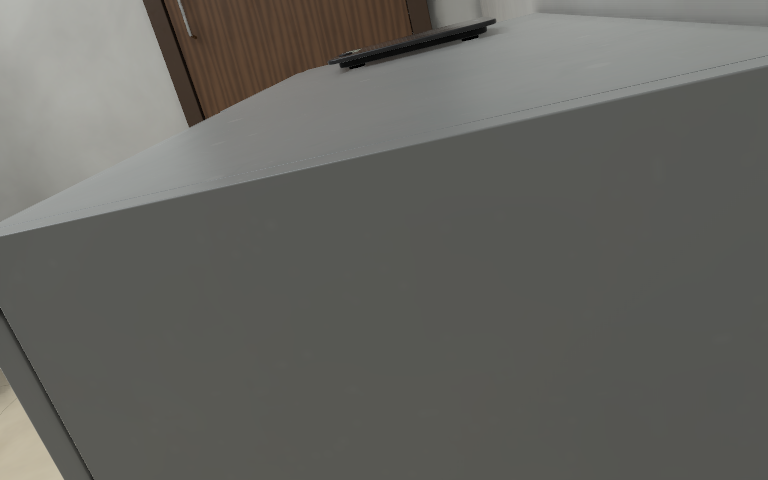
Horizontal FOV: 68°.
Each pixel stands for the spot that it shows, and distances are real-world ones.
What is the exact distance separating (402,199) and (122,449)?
0.694 feet

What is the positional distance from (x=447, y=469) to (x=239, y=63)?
2.036 metres

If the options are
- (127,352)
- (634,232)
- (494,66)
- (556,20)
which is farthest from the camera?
(556,20)

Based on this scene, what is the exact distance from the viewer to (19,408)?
1814 mm

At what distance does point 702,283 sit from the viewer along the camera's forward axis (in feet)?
0.815

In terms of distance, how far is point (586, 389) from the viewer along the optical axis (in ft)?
0.898

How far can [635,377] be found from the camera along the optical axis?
0.883ft

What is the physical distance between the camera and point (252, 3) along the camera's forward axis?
2.015 metres

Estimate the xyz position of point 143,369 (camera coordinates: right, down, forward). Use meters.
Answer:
(-0.122, 0.066, 0.290)

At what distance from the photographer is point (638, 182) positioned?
234 mm

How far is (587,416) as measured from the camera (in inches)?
11.00

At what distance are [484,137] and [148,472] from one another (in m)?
0.257

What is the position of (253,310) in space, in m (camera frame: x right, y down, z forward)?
(-0.062, 0.034, 0.272)

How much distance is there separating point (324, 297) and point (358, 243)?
32 mm

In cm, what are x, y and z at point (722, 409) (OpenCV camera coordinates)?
(16.1, 8.1, 27.2)

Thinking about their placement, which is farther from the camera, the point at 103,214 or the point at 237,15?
the point at 237,15

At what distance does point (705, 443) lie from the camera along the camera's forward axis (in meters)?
0.280

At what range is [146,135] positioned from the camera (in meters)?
2.277

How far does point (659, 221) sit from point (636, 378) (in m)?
0.079

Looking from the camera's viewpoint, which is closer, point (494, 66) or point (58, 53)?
point (494, 66)

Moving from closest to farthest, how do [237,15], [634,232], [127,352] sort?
1. [634,232]
2. [127,352]
3. [237,15]

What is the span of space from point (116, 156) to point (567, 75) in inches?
92.80
